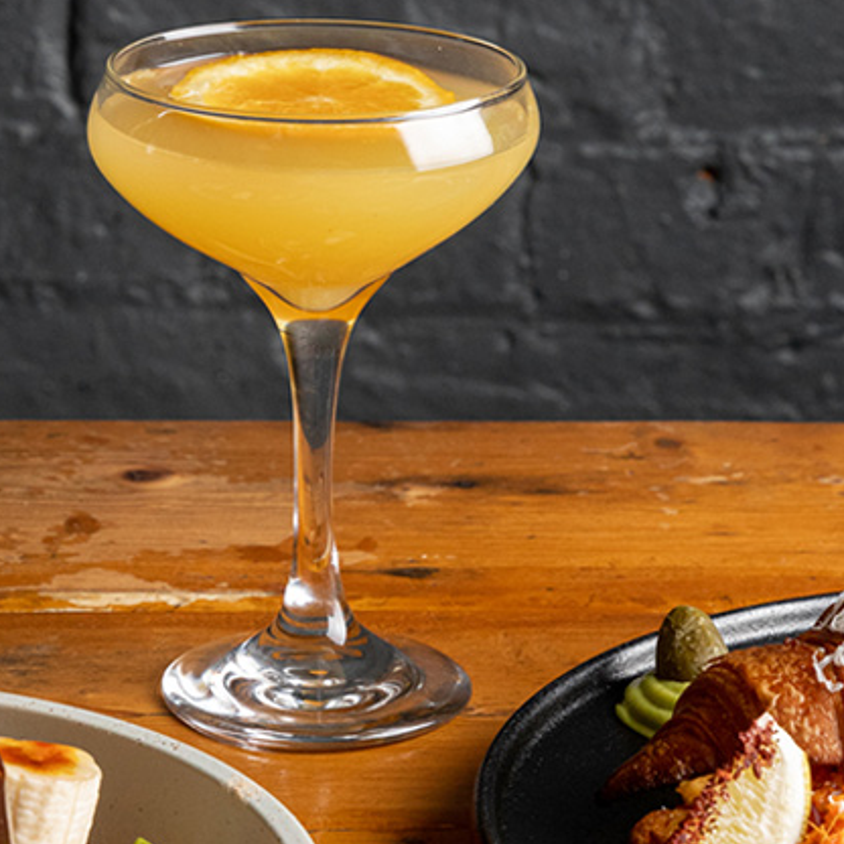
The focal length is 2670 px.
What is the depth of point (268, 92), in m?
0.60
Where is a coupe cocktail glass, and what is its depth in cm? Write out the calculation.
Position in the image: (313, 280)
Edges: (313, 19), (313, 743)
Size in the image = 743 − 19 = 724 px
Real size ≈ 16.3 cm
Depth = focal length × real size / size in the image = 2670 × 16.3 / 724 = 60.1 cm
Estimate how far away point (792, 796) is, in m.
0.50
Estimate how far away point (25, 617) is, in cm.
65.8
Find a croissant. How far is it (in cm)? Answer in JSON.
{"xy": [804, 709], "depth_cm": 54.7}
